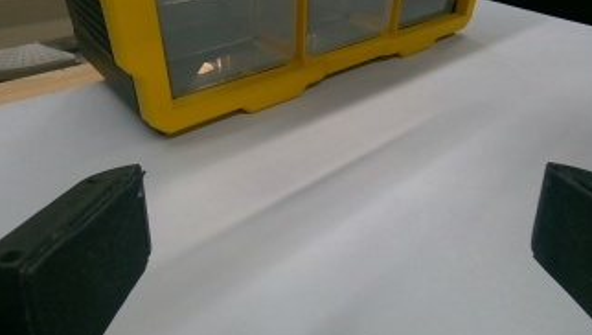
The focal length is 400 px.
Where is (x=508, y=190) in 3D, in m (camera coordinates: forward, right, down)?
(0.247, 0.133, 0.014)

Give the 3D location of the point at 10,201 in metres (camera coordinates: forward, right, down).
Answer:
(0.228, -0.163, 0.019)

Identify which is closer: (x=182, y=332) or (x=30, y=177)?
(x=182, y=332)

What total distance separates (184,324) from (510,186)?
0.206 meters

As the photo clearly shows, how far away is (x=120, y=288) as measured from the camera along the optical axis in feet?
0.263

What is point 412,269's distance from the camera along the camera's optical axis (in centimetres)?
19.7

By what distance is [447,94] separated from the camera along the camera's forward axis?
1.144 ft

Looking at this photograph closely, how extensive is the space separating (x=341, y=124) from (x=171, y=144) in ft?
0.408

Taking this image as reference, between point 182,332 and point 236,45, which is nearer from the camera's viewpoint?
point 182,332

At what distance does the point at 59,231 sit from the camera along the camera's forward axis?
0.215ft

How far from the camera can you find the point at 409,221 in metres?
0.224

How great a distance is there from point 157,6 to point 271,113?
4.65 inches

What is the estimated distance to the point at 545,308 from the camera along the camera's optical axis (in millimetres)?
182

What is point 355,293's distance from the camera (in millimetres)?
186

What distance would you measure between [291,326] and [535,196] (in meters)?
0.173

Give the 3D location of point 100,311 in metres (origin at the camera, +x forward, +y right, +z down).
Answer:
(0.074, -0.036, 0.027)

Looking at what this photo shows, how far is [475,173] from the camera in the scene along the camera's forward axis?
26.0 cm

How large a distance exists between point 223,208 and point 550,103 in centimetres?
29.5

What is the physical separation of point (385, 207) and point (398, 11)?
0.772 ft

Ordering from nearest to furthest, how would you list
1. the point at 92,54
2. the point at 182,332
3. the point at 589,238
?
the point at 589,238
the point at 182,332
the point at 92,54

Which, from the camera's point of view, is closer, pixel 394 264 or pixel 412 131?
pixel 394 264

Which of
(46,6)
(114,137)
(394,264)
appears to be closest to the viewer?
(394,264)

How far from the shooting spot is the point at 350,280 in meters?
0.192
